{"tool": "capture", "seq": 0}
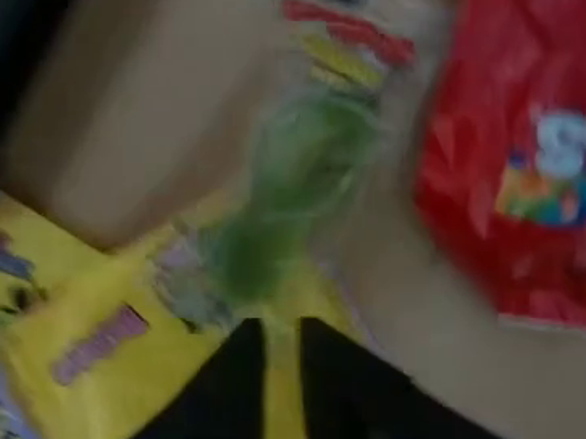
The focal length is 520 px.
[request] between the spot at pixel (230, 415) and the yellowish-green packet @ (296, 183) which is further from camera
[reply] The yellowish-green packet @ (296, 183) is more distant.
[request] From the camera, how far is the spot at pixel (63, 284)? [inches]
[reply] Depth: 4.2 inches.
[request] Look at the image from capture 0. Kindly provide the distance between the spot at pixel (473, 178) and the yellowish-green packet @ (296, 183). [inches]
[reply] I'd say 1.3 inches.
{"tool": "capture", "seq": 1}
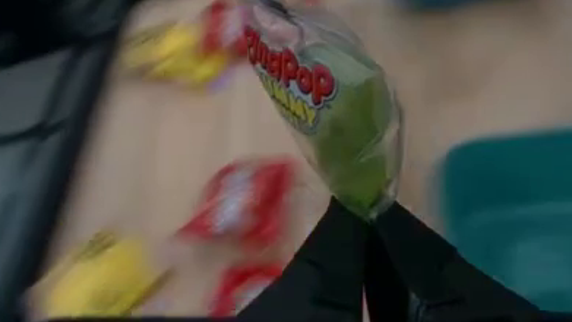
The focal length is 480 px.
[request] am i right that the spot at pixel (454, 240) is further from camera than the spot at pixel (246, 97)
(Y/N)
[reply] N.
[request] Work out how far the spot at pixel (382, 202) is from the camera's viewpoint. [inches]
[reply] Roughly 3.8 inches from the viewpoint.
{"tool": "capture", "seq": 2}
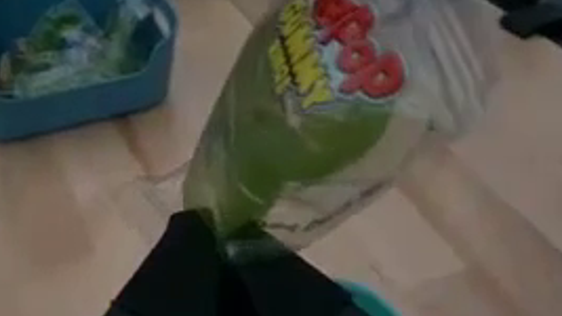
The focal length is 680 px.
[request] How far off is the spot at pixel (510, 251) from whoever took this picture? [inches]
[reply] Maybe 15.7 inches.
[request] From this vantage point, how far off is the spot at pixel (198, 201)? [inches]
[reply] About 4.1 inches from the camera.
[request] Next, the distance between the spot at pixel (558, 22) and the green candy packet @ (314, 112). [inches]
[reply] That's roughly 21.1 inches.
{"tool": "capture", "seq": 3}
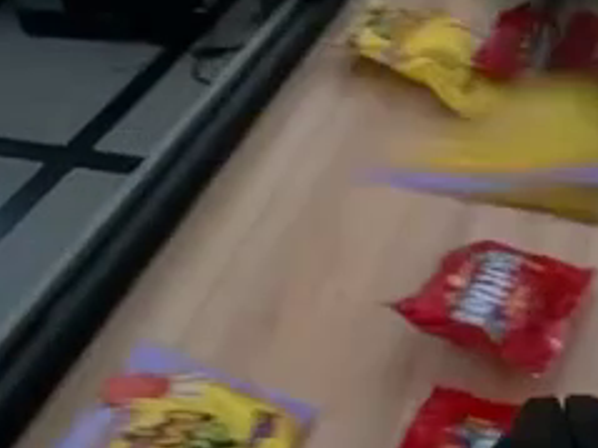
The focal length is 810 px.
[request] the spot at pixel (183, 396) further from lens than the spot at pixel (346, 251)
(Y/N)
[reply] N.
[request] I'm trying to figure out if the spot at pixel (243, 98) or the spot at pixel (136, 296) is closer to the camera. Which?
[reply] The spot at pixel (136, 296) is the nearer one.
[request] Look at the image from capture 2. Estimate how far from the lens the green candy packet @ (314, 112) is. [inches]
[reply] It's about 3.3 inches away.
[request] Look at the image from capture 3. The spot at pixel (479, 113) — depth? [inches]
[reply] 17.0 inches, roughly.
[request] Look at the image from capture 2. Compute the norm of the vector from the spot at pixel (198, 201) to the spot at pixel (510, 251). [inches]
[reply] Estimated: 12.8 inches.
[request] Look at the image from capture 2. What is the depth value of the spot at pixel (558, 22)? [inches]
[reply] Roughly 22.4 inches from the viewpoint.
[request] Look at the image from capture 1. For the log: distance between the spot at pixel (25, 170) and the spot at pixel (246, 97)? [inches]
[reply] About 64.5 inches apart.
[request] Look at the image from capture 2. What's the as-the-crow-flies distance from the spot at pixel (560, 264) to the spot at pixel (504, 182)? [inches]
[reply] That's roughly 2.5 inches.
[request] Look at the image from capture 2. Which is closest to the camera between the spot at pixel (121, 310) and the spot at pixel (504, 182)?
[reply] The spot at pixel (121, 310) is closest.
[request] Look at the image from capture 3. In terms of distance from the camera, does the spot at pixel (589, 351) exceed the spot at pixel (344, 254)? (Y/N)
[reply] N.
